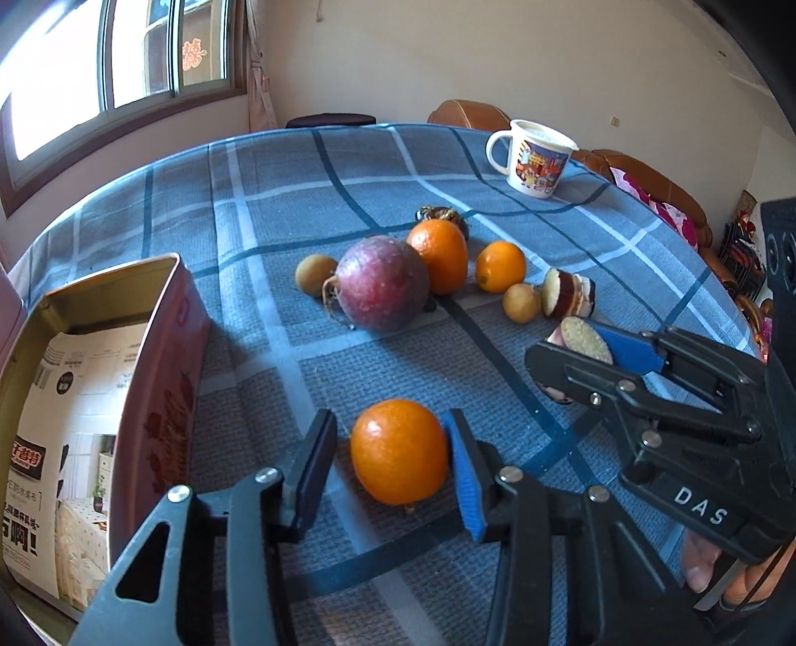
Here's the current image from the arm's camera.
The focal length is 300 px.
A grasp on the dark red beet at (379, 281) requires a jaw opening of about 1.9 in.
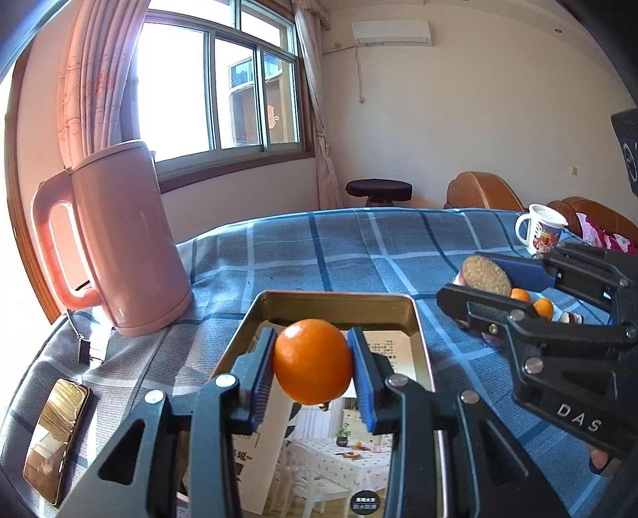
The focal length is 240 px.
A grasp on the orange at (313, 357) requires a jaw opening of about 1.3 in.
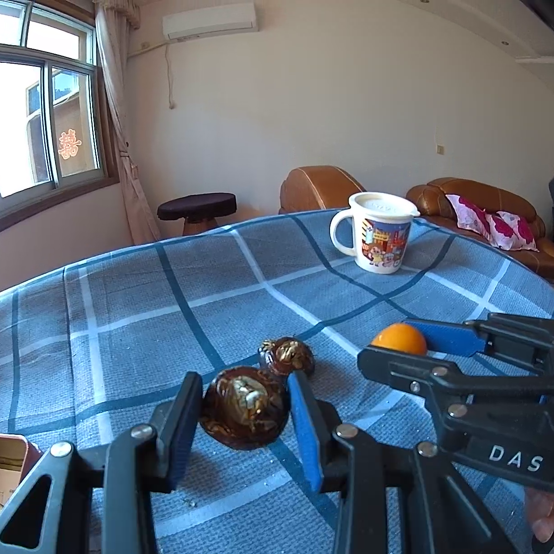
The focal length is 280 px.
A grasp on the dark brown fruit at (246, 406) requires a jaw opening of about 1.4 in.
